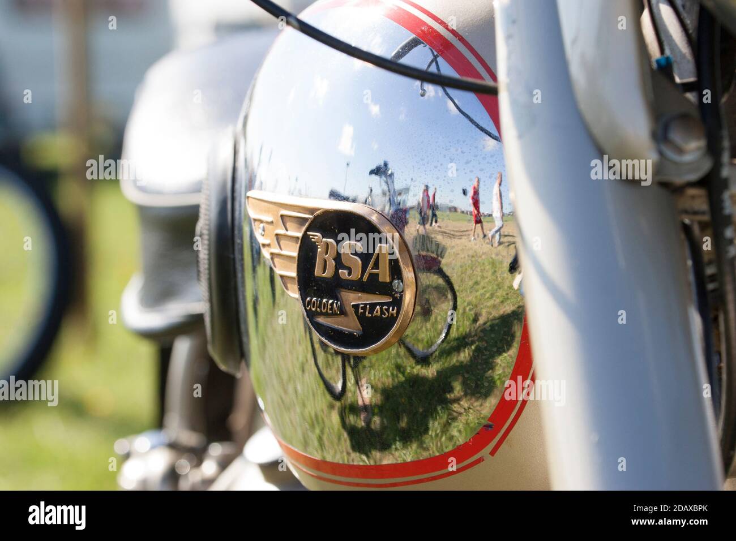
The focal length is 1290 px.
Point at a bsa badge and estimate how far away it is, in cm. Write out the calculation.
Location: (338, 268)
Edge pixels: (257, 191), (402, 333)
Size in pixels = √((402 − 257)² + (333 − 191)²) = 203 px
True size ≈ 9.5 cm
Distance = focal length × true size ÷ size in pixels = 1290 × 9.5 ÷ 203 = 60.4 cm
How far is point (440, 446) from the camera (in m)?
0.626
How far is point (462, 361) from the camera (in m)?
0.612
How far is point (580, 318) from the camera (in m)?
0.481
